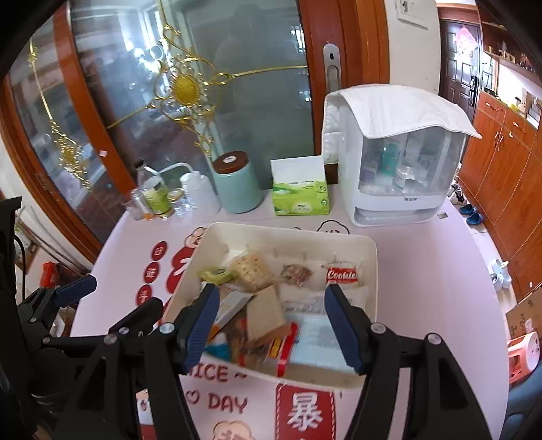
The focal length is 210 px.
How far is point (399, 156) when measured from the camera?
0.303 meters

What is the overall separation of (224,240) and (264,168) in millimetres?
251

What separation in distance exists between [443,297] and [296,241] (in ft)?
1.062

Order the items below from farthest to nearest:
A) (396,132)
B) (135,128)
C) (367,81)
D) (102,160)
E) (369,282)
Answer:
1. (102,160)
2. (135,128)
3. (367,81)
4. (369,282)
5. (396,132)

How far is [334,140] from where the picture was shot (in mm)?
404

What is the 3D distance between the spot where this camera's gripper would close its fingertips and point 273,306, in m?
0.161

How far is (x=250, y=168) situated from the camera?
45.6 centimetres

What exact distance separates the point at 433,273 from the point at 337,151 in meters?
0.339

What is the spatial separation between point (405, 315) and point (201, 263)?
0.386m

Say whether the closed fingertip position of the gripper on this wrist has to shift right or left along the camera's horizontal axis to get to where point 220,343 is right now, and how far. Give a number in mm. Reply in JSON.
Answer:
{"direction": "left", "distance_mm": 79}

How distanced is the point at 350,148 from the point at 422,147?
14.1cm

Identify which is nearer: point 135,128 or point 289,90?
point 289,90

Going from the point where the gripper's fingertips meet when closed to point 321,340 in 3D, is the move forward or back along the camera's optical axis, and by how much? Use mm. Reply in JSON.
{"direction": "forward", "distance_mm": 105}

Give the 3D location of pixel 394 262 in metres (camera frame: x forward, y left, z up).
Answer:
(0.362, -0.248, -0.059)

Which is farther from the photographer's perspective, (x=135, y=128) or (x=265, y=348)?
(x=135, y=128)

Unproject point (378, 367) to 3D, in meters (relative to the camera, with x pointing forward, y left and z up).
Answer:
(0.054, -0.037, -0.047)

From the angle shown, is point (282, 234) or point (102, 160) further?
point (102, 160)

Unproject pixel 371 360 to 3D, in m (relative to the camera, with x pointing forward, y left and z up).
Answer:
(0.060, -0.037, -0.048)

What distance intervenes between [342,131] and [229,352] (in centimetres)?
44.1

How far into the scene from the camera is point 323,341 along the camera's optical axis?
233 mm

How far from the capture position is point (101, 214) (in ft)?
2.473

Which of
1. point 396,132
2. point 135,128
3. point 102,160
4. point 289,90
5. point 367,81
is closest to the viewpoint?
point 396,132

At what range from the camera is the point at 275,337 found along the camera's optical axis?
23.5 cm

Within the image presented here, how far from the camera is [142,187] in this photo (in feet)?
1.617

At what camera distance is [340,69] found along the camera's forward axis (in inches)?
12.76

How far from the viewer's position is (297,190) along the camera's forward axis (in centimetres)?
44.6

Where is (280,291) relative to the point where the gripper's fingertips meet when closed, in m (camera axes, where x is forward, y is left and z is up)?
(0.177, -0.013, -0.052)
